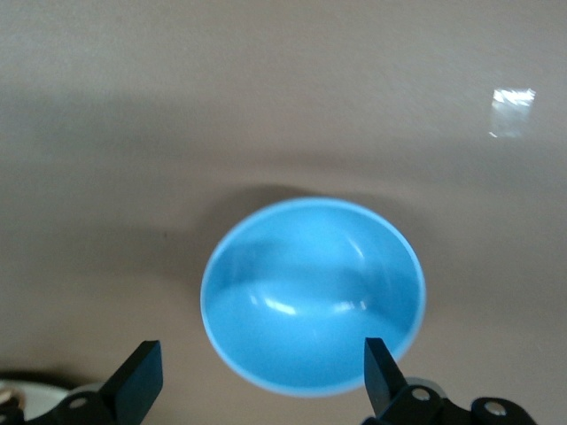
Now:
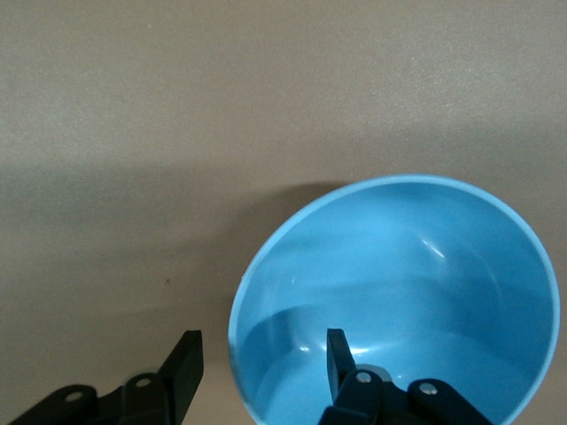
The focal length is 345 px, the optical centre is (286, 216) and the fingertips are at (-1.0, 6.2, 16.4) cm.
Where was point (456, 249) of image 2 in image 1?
[371, 253]
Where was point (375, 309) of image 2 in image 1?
[312, 282]
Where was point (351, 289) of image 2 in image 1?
[297, 266]
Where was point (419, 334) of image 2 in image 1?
[340, 304]
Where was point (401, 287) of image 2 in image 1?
[333, 271]
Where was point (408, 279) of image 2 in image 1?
[338, 267]
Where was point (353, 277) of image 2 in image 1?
[300, 258]
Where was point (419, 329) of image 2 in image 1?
[340, 301]
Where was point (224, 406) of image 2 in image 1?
[189, 334]
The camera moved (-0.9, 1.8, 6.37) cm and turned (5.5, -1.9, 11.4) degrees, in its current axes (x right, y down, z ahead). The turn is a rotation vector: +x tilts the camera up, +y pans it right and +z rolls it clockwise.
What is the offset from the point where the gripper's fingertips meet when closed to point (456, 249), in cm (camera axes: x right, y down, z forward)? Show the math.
Match in image 1: (371, 253)
Lens distortion: small
Without the rotation = (371, 253) rotated by (-5.5, 1.9, -11.4) degrees = (393, 268)
Disparity in x = 393 - 456 = -63 px
Pixels from centre = 393 - 286 = 107 px
Depth = (focal length * move right - pixels from centre * move ahead) / disparity = (345 * (-0.9) - 107 * 6.37) / (-63) = (-310.5 - 681.59) / (-63) = -992.09 / (-63) = 15.7 cm
Right of the camera = (x - centre x) * depth / focal length = (456 - 286) * 15.7 / 345 = 7.7 cm
Down from the camera = (y - centre y) * depth / focal length = (249 - 216) * 15.7 / 345 = 1.5 cm
Offset = (right, down, depth) - fingertips = (7.7, 1.5, 15.7) - (-1.0, 6.2, 16.4) = (8.7, -4.7, -0.7) cm
Is that point where the fingertips would close? no
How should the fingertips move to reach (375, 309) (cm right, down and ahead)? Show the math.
Match in image 1: (312, 282)
Lens distortion: small
Without the rotation = (312, 282) rotated by (-5.5, 1.9, -11.4) degrees = (340, 309)
Disparity in x = 340 - 375 = -35 px
Pixels from centre = 340 - 286 = 54 px
Depth = (focal length * move right - pixels from centre * move ahead) / disparity = (345 * (-0.9) - 54 * 6.37) / (-35) = (-310.5 - 343.98) / (-35) = -654.48 / (-35) = 18.7 cm
Right of the camera = (x - centre x) * depth / focal length = (375 - 286) * 18.7 / 345 = 4.8 cm
Down from the camera = (y - centre y) * depth / focal length = (309 - 216) * 18.7 / 345 = 5.0 cm
Offset = (right, down, depth) - fingertips = (4.8, 5.0, 18.7) - (-1.0, 6.2, 16.4) = (5.8, -1.2, 2.3) cm
Is that point where the fingertips would close? no
